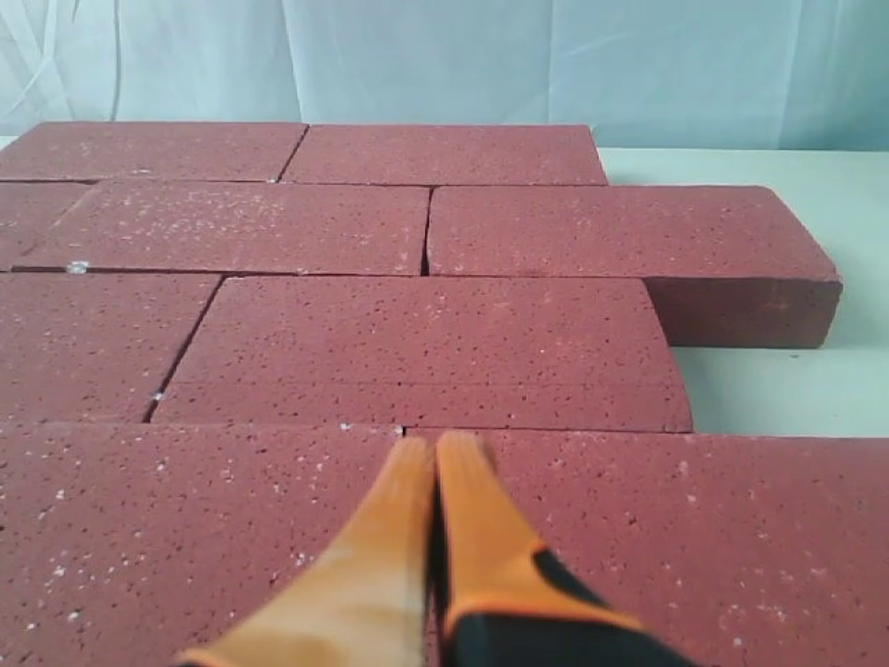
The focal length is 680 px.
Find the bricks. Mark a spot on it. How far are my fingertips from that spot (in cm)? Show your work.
Where the fingertips would meet: at (439, 488), depth ≈ 12.0 cm
Bricks: at (418, 349), depth ≈ 33.7 cm
Forward = object depth - fingertip depth = 33.7 - 12.0 = 21.7 cm
Right of the fingertips ≈ -1.1 cm
Down from the fingertips ≈ -1.0 cm
Straight-line distance = √(forward² + right² + down²) = √(21.7² + (-1.1)² + (-1.0)²) = 21.8 cm
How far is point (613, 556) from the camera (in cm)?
24.2
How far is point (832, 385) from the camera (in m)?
0.383
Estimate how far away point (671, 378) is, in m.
0.316
